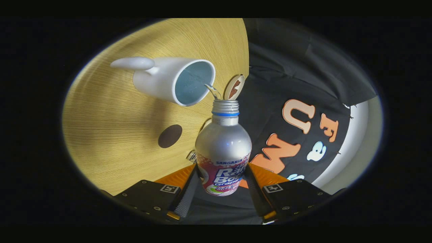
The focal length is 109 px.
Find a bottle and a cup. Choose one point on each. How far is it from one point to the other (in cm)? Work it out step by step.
Bottle: at (222, 148), depth ~ 10.0 cm
Cup: at (173, 79), depth ~ 9.3 cm
Offset across the image ~ 9.1 cm
Depth offset = 10.0 - 9.3 = 0.7 cm
Total distance = sqrt(offset across the image**2 + depth offset**2) = sqrt(9.1**2 + 0.7**2) = 9.1 cm
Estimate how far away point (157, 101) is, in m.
0.18
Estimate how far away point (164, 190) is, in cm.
6.4
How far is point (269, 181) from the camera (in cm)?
8.4
